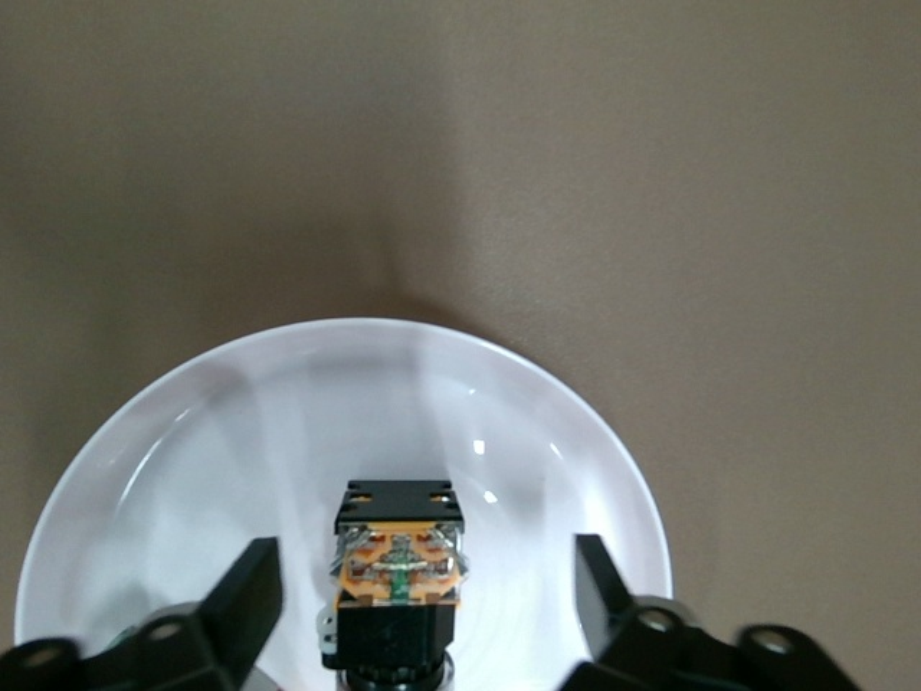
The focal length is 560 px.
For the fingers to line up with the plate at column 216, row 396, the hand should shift 5.9 cm to the left.
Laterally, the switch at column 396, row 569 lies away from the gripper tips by 0.7 cm to the left.
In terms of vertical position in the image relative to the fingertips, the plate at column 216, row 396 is further up.
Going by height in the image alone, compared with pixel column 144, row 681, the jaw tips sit higher.
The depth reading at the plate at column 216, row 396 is 15.6 cm.
